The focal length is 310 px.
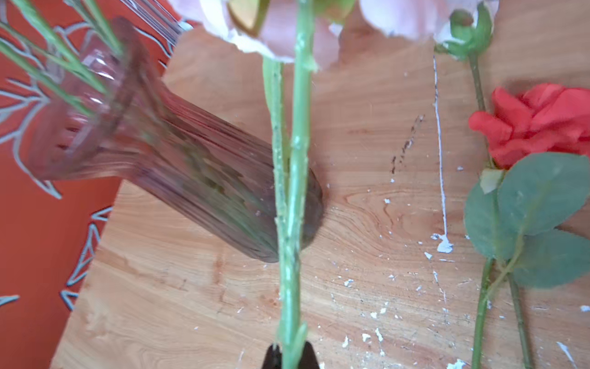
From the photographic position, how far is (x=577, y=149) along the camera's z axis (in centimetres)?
17.7

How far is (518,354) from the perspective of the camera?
0.197 meters

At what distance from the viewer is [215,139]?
217 mm

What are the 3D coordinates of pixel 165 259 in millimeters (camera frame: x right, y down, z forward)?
(-181, 98, 429)

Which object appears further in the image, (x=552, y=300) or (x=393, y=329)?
(x=393, y=329)

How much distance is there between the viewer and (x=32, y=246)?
1.722 ft

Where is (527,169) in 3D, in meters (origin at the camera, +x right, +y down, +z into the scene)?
(0.136, -0.009, 0.182)

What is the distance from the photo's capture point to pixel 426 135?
0.279 metres

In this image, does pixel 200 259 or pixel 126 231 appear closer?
pixel 200 259

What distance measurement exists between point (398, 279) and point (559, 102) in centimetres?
15.3

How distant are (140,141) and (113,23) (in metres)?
0.059

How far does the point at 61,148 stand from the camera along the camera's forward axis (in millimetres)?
189

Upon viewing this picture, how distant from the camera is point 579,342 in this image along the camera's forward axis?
0.184 m

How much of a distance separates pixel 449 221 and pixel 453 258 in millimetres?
27

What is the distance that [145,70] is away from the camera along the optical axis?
162 mm

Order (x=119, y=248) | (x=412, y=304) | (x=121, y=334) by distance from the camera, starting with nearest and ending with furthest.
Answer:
1. (x=412, y=304)
2. (x=121, y=334)
3. (x=119, y=248)

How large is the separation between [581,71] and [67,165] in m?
0.341

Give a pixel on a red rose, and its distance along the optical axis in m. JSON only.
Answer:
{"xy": [552, 125], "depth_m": 0.186}
